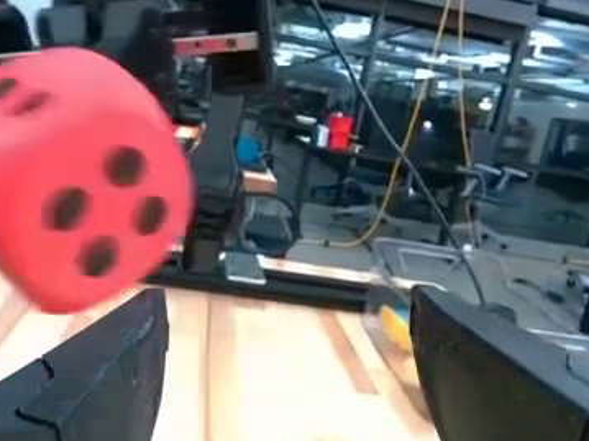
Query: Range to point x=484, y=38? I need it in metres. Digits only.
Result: 4.58
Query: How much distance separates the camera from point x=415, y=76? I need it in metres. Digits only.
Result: 4.55
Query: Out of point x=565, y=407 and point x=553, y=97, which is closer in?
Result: point x=565, y=407
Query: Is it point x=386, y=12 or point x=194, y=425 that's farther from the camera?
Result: point x=386, y=12
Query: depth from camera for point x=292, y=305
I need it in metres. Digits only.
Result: 0.69
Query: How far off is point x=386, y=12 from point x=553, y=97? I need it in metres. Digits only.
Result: 1.70
